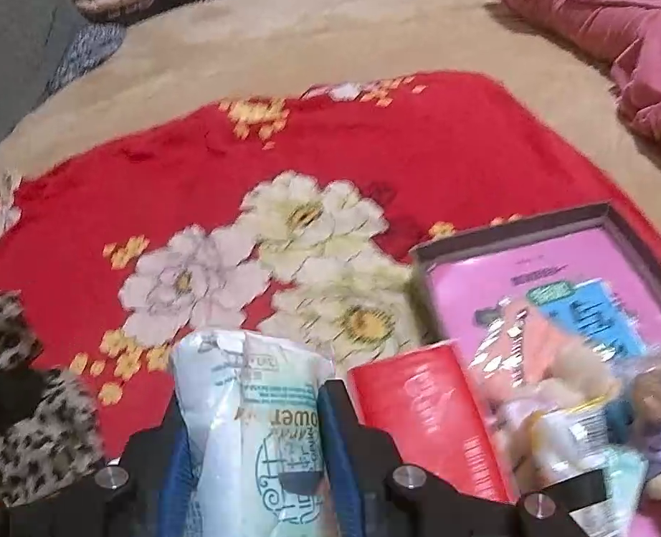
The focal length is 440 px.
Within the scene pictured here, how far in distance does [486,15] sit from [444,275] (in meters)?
0.93

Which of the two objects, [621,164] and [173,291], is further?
[621,164]

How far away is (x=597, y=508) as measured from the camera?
18.5cm

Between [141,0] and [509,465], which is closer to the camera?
[509,465]

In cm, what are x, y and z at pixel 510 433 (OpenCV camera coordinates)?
(11.6, 10.0, 24.6)

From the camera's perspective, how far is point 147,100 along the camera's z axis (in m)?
0.79

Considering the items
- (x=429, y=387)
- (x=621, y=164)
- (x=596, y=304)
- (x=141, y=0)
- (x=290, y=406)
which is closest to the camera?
(x=290, y=406)

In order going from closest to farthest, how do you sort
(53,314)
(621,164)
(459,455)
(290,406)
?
(290,406), (459,455), (53,314), (621,164)

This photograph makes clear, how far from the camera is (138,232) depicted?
19.28 inches

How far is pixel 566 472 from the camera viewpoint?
203mm

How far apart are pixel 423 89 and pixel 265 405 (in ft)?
2.09

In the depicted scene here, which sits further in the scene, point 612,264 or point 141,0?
point 141,0

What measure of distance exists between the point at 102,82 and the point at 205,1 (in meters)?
0.76

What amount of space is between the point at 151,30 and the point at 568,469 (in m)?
1.64

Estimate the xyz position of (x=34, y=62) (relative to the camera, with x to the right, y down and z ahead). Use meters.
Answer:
(-0.902, -0.670, 1.040)

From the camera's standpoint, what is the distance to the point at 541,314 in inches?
12.66

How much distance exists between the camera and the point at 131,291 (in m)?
0.43

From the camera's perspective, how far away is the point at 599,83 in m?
0.66

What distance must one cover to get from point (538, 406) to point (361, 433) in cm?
20.4

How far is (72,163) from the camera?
1.984 ft

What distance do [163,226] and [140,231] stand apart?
0.03 meters

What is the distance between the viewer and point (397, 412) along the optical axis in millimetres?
221

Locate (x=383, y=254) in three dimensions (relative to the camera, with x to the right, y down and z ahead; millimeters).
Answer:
(52, -13, 423)
